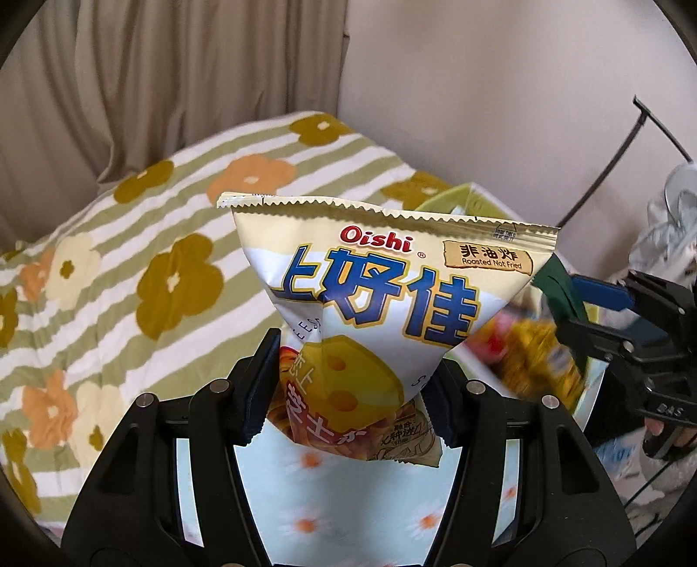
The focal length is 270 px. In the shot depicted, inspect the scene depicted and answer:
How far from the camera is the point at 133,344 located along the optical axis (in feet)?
1.470

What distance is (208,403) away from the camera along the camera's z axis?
0.063 metres

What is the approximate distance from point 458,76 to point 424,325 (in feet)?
3.275

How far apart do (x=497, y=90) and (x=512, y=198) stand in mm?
384

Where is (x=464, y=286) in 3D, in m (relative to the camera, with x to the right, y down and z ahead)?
(0.031, 0.005, 0.068)

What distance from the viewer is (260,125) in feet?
3.217

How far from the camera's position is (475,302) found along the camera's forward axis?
0.217ft

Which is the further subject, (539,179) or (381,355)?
(539,179)

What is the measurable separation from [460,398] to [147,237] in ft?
2.841

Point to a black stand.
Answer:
(605, 172)

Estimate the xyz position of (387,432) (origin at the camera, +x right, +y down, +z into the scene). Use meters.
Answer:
(0.014, 0.064, 0.089)

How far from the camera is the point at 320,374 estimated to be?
74 millimetres

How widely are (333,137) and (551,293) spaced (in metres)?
1.022

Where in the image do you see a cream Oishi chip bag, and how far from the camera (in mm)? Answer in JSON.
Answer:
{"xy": [392, 314], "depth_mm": 65}

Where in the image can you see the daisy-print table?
(349, 515)

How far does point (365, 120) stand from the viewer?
117.2 cm

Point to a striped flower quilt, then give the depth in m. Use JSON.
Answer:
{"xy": [131, 262], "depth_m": 0.582}

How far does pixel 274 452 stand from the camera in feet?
0.859

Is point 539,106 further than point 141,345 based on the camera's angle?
Yes

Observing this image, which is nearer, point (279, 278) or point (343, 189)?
point (279, 278)

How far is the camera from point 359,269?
72 mm
